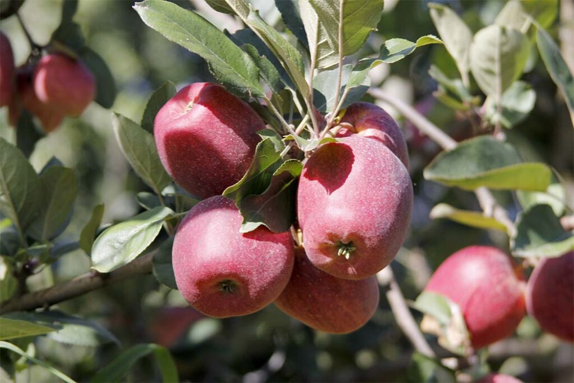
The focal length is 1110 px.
Which is farther from the spot the photo was taken from, the light green leaf at (486,167) or the apple cluster at (326,213)?
I'd go with the light green leaf.
Relative to the camera, is the spot at (37,70) nearer than the red apple at (353,207)?
No.
camera-to-spot at (510,314) minus camera-to-spot at (237,308)?
I'd say 26.8 centimeters.
Quick one: depth of the spot at (129,236)?
About 60.6 centimeters.
Could you work out the distance between the red apple at (353,207) and the apple cluster at (326,213)?
1.5 centimeters or so.
Tell me the distance between the light green leaf at (486,167) and the spot at (237,308).
Approximately 25.4 centimeters.
The spot at (37,70) and the spot at (129,236): distance?
Straight line: 31.2 centimeters.
